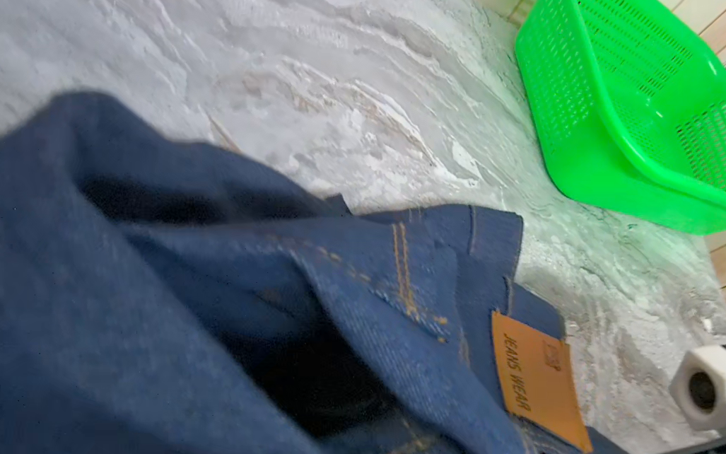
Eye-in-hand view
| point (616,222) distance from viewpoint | 477 millimetres. |
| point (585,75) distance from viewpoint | 388 millimetres. |
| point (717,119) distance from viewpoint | 588 millimetres. |
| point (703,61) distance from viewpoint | 587 millimetres. |
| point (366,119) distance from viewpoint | 368 millimetres. |
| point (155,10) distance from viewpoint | 329 millimetres. |
